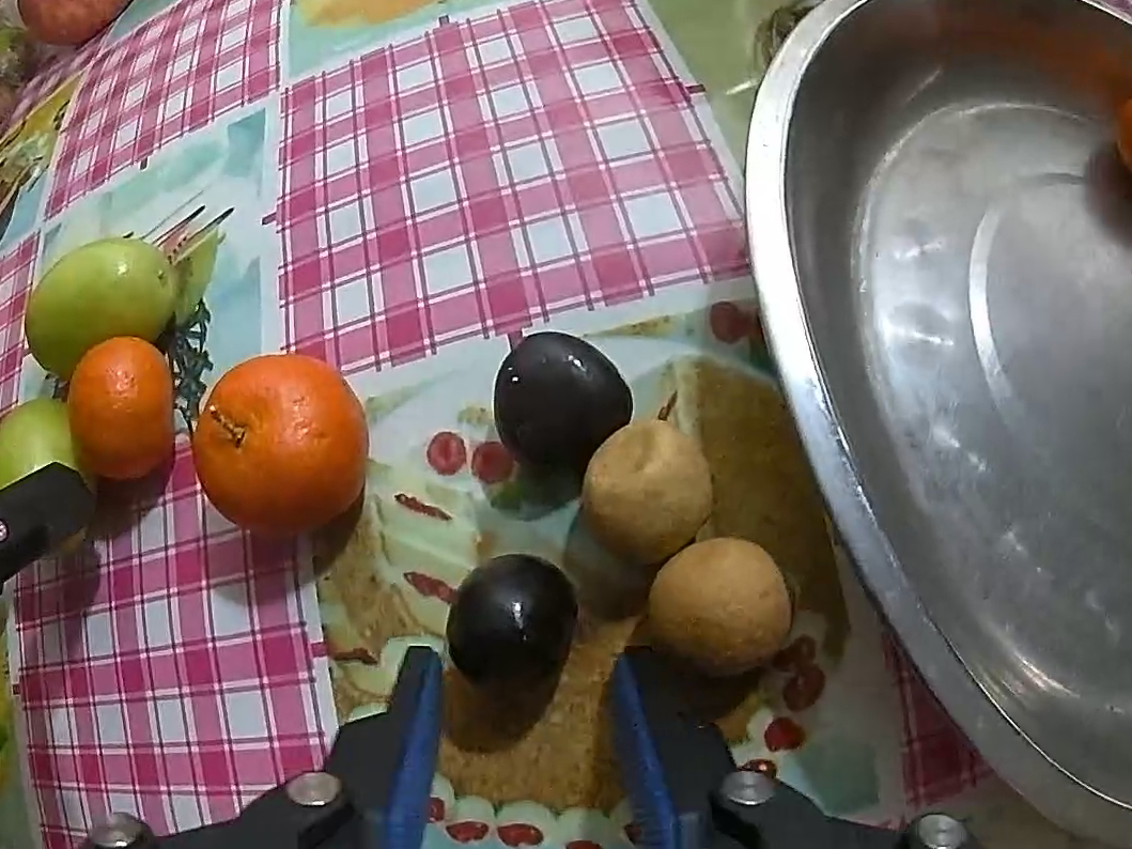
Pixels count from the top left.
Could you tell me the width of the dark fruit at [562, 397]? Use metres. Answer in a sentence.

I'd say 0.024 m.

Give me the depth of the steel bowl. Use metres. Answer in a sentence.

The steel bowl sits about 0.119 m away.

Say the depth of the dark fruit at [562, 397]. Use metres. Tell me briefly.

Approximately 0.123 m.

